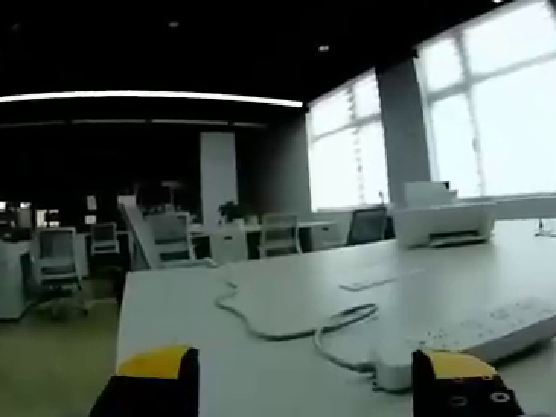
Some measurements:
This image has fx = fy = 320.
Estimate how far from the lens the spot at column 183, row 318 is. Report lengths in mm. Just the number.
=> 503
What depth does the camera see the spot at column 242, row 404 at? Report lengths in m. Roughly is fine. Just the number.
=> 0.25
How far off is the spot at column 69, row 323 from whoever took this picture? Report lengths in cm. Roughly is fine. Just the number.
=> 240
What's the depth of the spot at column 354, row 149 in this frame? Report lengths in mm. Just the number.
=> 4092
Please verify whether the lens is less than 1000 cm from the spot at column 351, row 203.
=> Yes
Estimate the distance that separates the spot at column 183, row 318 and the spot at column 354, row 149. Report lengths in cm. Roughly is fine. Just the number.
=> 389
